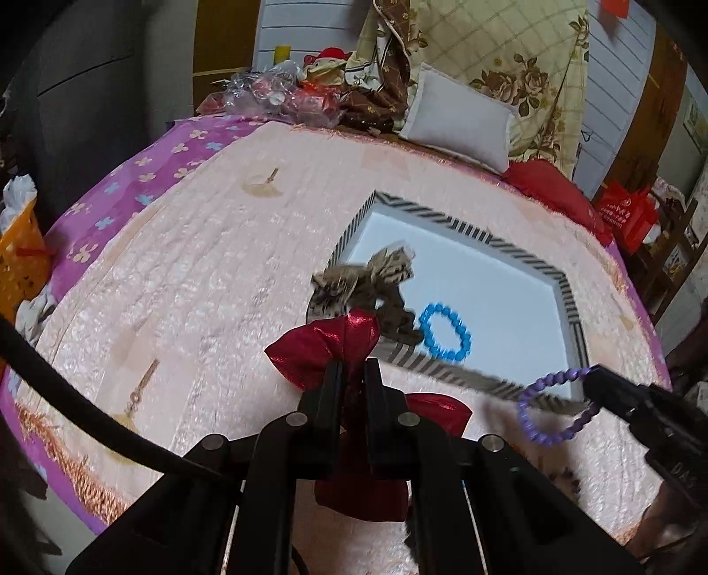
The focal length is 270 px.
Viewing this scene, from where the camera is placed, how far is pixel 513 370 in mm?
255

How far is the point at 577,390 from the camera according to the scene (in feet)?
0.770

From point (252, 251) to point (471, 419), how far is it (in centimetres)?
29.4

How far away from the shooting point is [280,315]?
25.3 cm

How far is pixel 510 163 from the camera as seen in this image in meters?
0.798

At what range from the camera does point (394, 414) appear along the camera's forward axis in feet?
0.275

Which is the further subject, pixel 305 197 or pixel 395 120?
pixel 395 120

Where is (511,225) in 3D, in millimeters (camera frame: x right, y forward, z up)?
(316, 468, 143)

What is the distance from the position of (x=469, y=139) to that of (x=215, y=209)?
83.1 cm

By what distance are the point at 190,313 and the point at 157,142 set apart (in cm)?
54.8

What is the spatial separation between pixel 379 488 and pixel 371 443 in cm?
5.2

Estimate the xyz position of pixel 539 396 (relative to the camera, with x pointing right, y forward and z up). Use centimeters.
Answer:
(17.9, 20.6, -9.7)

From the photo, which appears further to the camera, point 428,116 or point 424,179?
point 428,116

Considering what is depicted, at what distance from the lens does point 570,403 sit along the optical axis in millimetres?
201

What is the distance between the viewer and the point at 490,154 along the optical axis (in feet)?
2.502

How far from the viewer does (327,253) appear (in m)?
0.316

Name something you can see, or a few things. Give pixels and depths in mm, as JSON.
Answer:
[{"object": "striped tray", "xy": [522, 261], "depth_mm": 355}, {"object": "pink bedspread", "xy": [199, 274], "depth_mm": 264}, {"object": "red satin bow", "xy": [328, 347], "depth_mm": 123}]

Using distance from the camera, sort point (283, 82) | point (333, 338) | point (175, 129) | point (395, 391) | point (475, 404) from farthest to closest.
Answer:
point (283, 82), point (175, 129), point (475, 404), point (333, 338), point (395, 391)
